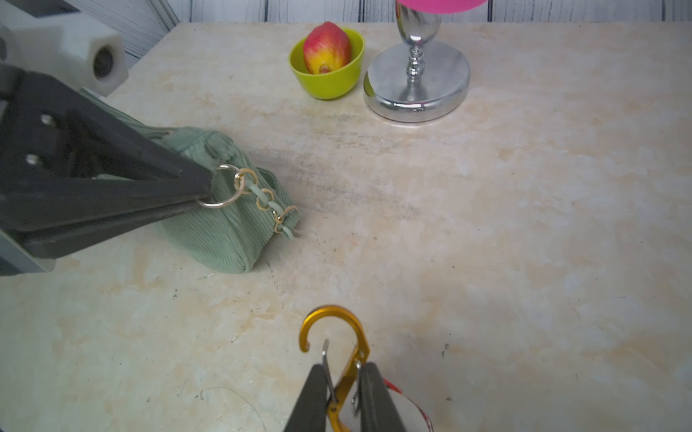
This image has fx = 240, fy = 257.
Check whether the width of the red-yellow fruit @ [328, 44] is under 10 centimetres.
Yes.

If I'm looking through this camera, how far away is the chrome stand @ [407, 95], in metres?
Roughly 0.315 metres from the viewpoint.

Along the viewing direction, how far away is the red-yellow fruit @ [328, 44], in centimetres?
About 32.2 centimetres.

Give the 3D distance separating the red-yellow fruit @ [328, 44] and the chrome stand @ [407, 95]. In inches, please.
Looks like 4.9 inches.

